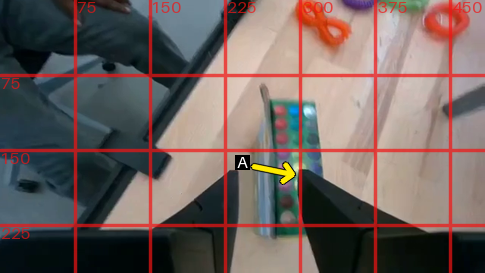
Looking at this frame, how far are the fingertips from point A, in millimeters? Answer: 21 millimeters
